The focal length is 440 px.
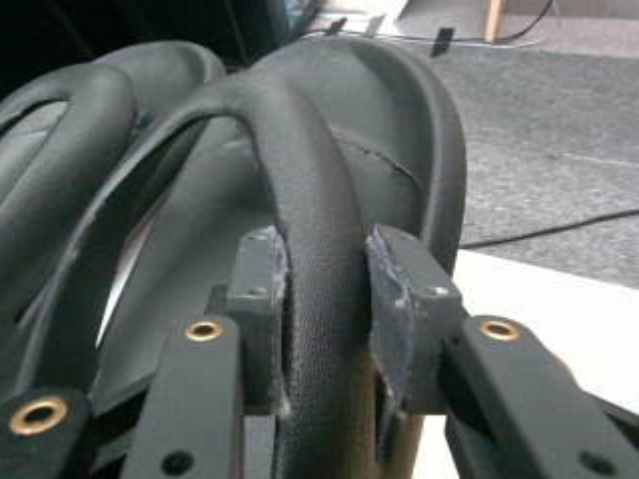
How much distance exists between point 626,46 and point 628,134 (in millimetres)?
333

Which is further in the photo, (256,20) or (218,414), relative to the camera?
(256,20)

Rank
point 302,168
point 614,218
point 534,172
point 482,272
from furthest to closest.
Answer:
point 534,172, point 614,218, point 482,272, point 302,168

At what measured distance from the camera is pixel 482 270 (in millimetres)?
340

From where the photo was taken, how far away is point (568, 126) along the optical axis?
1.179 meters

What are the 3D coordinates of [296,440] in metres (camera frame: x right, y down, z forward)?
(-0.005, 0.039, 0.084)

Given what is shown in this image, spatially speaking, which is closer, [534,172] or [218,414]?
[218,414]

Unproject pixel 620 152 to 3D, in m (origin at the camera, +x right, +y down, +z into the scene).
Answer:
(0.738, -0.214, 1.114)

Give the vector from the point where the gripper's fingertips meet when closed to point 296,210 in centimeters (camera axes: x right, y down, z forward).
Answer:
(-0.7, -1.3, -1.3)

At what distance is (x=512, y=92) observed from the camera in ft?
4.163

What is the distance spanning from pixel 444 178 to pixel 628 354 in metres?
0.230

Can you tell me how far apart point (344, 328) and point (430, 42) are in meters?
1.539

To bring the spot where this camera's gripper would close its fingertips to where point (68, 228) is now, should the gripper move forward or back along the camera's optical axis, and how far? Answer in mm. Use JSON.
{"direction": "forward", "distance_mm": 39}

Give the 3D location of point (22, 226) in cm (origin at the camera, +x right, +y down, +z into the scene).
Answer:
(-10.2, -0.4, 14.2)

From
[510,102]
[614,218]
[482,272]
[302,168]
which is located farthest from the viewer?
[510,102]

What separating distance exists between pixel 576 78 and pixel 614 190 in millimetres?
384

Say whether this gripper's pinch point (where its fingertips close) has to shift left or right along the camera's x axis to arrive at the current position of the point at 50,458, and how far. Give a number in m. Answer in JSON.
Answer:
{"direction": "left", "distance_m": 0.033}

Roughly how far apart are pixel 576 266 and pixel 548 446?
108.7cm

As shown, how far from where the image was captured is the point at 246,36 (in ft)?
3.917

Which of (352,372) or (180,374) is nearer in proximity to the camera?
(180,374)

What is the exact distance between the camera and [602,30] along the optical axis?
1332 mm

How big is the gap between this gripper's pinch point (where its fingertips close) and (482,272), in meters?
0.257

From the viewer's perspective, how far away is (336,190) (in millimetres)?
105

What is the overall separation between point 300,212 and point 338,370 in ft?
0.116

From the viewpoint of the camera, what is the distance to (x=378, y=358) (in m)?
0.091

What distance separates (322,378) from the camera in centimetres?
8.7

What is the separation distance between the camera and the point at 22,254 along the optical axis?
0.139 meters
